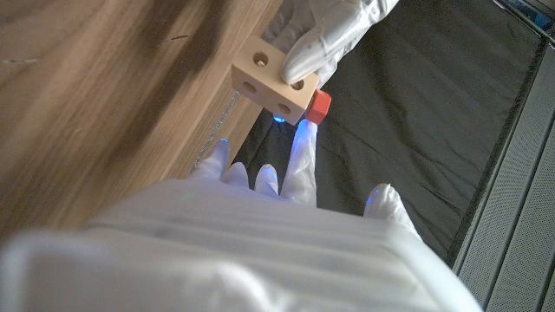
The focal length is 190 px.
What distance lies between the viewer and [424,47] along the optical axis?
70.5 cm

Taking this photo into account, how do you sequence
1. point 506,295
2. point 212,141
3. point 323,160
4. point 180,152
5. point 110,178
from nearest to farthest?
1. point 110,178
2. point 180,152
3. point 212,141
4. point 323,160
5. point 506,295

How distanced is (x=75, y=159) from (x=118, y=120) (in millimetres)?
41

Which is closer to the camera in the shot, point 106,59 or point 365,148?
point 106,59

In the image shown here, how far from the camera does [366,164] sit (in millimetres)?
659

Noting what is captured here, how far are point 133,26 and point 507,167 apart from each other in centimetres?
168.6

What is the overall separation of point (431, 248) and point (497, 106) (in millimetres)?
552

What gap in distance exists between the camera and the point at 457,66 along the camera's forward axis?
712 millimetres

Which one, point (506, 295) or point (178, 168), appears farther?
point (506, 295)

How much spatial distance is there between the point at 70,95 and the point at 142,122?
0.069 metres

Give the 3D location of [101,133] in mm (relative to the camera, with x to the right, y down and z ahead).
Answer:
(-151, -22, 162)

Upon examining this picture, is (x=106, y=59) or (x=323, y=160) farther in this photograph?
(x=323, y=160)

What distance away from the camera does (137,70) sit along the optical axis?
0.539ft

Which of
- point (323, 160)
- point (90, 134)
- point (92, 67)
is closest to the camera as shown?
point (92, 67)

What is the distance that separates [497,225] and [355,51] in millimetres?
1232

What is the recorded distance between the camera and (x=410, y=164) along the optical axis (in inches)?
26.60

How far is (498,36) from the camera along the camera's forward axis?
734 millimetres

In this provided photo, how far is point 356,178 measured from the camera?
65.3cm

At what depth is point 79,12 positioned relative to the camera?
0.113m

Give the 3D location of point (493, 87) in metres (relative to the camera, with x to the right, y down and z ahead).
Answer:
(0.796, -0.258, 0.721)

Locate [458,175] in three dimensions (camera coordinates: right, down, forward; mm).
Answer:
(634, 42, 690)

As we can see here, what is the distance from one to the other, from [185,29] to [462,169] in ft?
2.991

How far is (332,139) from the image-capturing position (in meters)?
0.655
